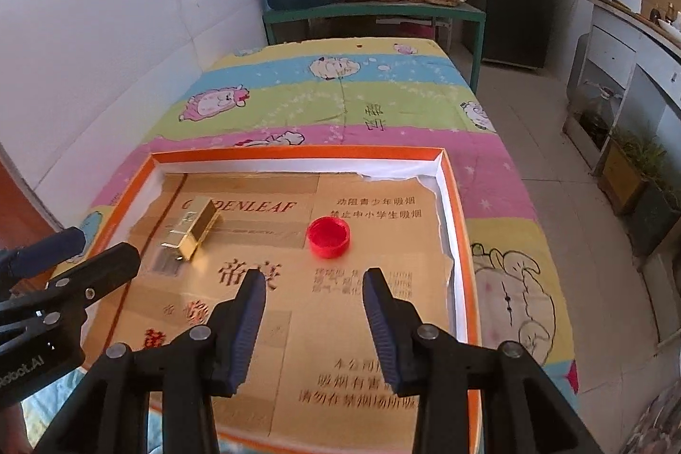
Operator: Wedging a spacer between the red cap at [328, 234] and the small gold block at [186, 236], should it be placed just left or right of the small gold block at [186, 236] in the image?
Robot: Right
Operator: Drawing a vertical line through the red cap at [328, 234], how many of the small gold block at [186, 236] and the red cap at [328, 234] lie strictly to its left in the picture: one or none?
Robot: One
